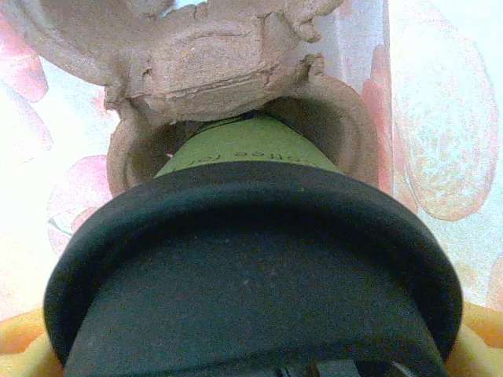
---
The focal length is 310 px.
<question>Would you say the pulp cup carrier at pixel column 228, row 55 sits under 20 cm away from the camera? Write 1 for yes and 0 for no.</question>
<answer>1</answer>
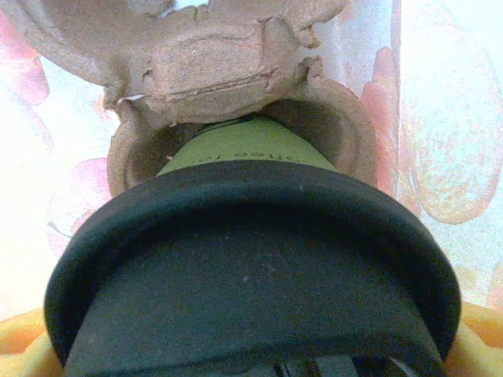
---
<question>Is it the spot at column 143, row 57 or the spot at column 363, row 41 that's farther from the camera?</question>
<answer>The spot at column 363, row 41</answer>
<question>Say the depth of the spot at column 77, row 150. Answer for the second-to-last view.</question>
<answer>Approx. 15.4 cm</answer>
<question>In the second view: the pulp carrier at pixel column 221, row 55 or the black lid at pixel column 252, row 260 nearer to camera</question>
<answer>The black lid</answer>
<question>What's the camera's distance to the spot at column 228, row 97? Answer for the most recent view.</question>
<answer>Approx. 11.4 cm</answer>
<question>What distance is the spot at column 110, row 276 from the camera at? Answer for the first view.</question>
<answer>Approx. 6.1 cm</answer>
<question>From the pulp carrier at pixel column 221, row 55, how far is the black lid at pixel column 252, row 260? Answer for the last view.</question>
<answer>Approx. 8.1 cm</answer>
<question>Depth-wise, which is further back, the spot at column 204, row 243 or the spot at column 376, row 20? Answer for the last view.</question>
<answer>The spot at column 376, row 20</answer>
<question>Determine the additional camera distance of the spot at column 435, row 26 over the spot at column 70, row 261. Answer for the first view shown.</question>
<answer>Approx. 6.9 cm</answer>
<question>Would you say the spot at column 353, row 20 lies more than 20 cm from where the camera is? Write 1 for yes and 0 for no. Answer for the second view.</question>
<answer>0</answer>
